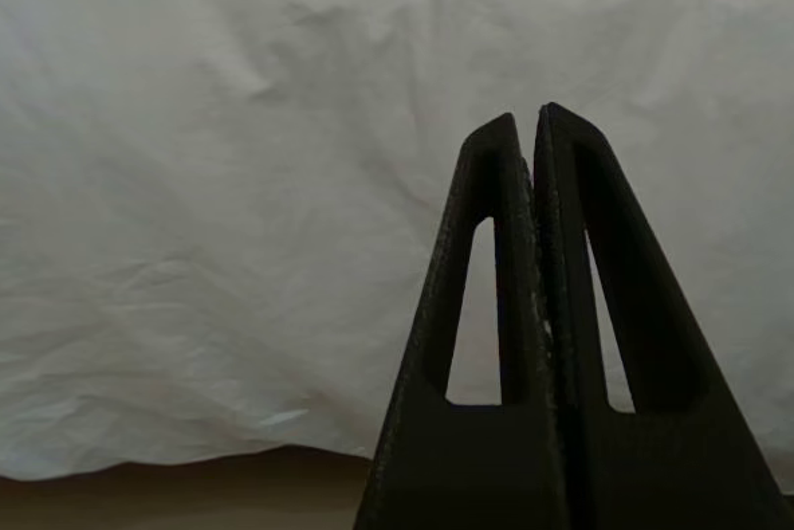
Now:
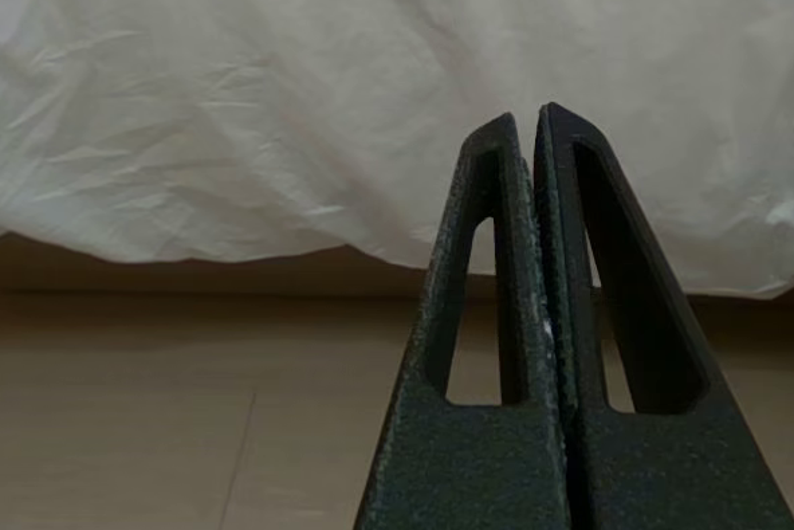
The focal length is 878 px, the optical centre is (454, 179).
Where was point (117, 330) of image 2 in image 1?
[54, 503]
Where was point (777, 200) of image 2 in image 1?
out of view
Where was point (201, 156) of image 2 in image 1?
[116, 364]
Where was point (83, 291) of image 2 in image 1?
hidden
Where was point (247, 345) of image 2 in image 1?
[209, 521]
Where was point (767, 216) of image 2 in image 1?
out of view
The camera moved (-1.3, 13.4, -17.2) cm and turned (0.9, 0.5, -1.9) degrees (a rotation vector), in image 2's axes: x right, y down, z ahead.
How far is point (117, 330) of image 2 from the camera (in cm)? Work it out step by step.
In image 1: (54, 503)
Lens distortion: small
Corrected for the turn = (54, 503) rotated by (-0.9, -0.5, 1.9) degrees = (31, 506)
Shift in y = 506 - 330 = 176 px
Pixels from centre = 506 - 179 = 327 px
Depth = (focal length × move down - pixels from centre × move ahead) / shift = (878 × 13.4 - 327 × (-17.2)) / 176 = (11765.2 - (-5624.4)) / 176 = 17389.6 / 176 = 98.8 cm
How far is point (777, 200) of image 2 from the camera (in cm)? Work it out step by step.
In image 1: out of view, so can't triangulate
Estimated depth ≈ 70.2 cm
